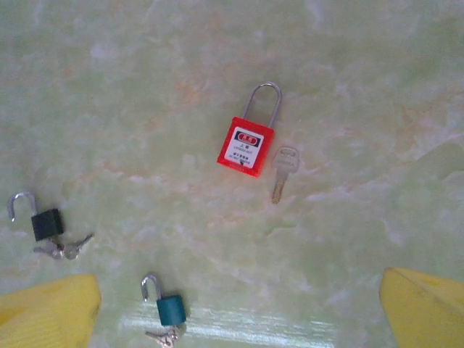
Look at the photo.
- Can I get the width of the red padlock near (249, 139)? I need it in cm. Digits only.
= 3.8
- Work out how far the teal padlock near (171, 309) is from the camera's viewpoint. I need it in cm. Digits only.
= 26.1
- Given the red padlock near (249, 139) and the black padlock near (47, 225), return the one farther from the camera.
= black padlock
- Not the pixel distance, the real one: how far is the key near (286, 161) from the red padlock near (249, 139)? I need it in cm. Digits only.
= 4.1
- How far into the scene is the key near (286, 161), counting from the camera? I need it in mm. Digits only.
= 261
